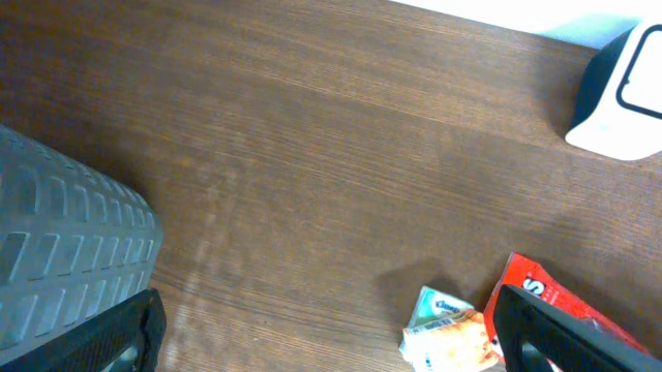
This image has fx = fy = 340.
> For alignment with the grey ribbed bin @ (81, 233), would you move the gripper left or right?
left
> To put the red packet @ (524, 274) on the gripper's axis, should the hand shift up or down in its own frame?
down
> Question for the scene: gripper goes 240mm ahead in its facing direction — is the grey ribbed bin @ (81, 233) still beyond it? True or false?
False.
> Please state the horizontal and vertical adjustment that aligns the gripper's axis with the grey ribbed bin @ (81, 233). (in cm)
left by 17.1 and down by 5.6
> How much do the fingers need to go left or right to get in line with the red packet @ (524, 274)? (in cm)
right by 21.2
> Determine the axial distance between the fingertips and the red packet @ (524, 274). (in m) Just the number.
0.217
